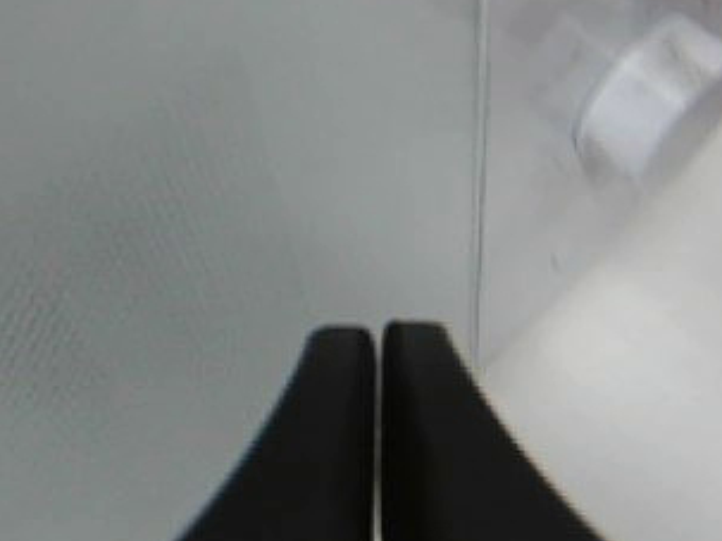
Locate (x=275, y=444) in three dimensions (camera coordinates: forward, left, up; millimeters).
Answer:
(94, 7, -13)

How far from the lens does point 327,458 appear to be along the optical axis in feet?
0.302

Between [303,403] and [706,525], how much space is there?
0.242 meters

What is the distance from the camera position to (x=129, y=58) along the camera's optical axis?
0.449 feet

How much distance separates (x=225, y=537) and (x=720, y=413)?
270mm

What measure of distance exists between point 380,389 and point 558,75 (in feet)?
0.453

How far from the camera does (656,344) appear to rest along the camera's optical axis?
341 millimetres

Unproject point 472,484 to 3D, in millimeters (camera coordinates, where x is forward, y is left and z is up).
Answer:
(88, -8, -15)

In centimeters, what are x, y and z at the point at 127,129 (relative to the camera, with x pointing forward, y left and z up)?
(14.6, 2.9, 1.7)

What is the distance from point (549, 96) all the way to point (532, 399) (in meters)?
0.126

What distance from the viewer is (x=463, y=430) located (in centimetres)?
9.6

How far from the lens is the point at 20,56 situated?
12.4 cm

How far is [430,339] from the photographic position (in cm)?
11.6

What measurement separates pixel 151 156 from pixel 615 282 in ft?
0.742

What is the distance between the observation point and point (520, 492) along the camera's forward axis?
88mm

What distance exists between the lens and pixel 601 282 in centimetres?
35.4

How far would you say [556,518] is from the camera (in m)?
0.084

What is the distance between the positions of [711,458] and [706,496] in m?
0.010
